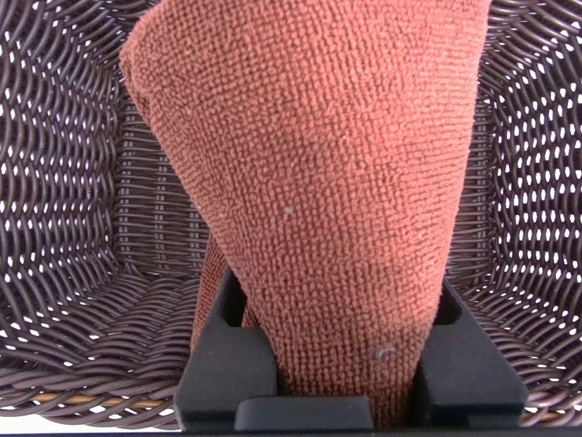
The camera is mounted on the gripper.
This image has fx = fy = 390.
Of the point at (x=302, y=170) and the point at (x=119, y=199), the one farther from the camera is the point at (x=119, y=199).
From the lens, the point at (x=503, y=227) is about 23.6 cm away.
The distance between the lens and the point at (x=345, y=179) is 6.3 cm.
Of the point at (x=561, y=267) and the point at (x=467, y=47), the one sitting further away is the point at (x=561, y=267).
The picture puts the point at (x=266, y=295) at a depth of 6.9 cm.
